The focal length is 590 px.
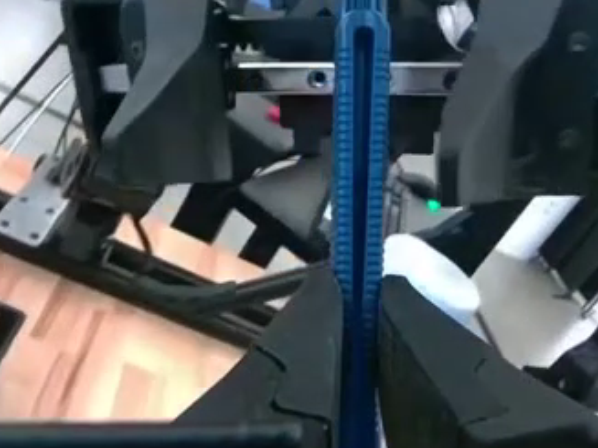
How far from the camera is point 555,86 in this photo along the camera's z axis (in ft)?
0.49

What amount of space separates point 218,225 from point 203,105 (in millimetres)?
770

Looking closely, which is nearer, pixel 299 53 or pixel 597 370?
pixel 299 53

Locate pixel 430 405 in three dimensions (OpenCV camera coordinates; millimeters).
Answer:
(15, 21, 69)

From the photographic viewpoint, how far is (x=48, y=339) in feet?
1.74

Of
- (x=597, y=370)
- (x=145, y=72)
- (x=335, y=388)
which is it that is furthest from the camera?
(x=597, y=370)

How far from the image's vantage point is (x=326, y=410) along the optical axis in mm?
62

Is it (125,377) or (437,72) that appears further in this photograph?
(125,377)

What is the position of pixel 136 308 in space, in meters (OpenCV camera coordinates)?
(-0.170, 0.087, 0.622)

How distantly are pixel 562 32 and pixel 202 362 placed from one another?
1.738 feet

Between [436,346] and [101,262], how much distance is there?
1.937 ft

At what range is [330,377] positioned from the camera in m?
0.07

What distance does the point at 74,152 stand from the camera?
591 mm

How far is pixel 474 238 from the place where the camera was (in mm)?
608

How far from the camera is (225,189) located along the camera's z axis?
35.25 inches

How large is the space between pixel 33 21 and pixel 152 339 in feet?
11.31

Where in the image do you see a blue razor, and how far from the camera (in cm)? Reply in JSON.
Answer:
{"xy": [353, 136], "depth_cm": 9.8}

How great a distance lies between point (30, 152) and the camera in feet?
7.73
